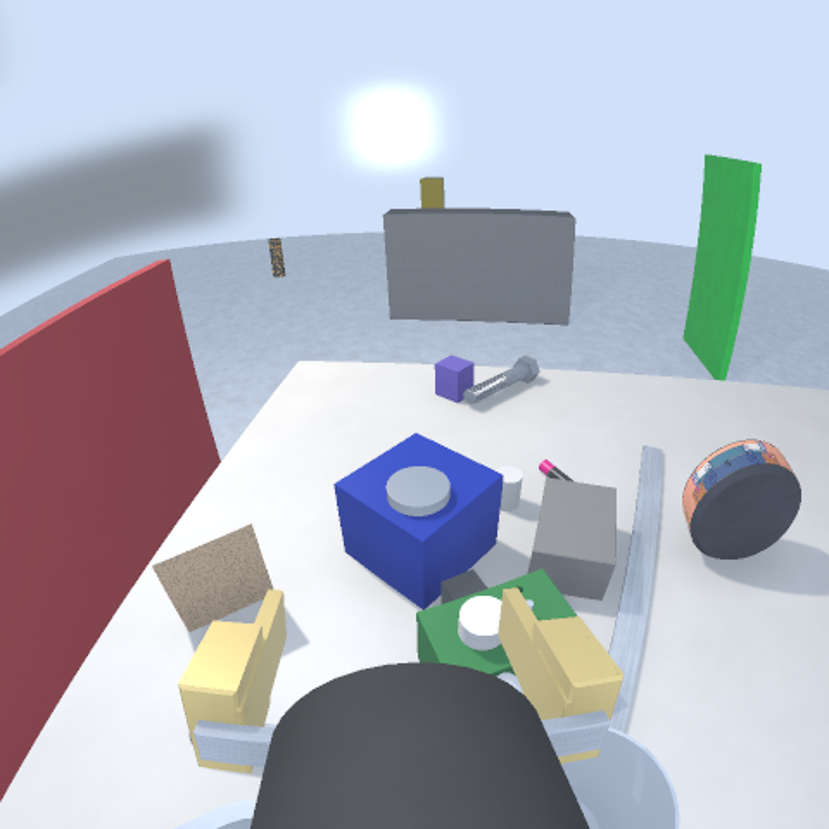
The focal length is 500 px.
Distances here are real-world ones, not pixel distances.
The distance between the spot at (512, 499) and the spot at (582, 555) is 8.8cm.
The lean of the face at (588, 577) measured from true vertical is 0°.
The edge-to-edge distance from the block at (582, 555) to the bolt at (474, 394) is 15.3cm.
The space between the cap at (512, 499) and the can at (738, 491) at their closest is 11.8cm.
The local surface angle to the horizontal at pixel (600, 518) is 0°.
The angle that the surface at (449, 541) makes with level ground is 90°.
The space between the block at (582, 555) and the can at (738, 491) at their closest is 4.9cm.
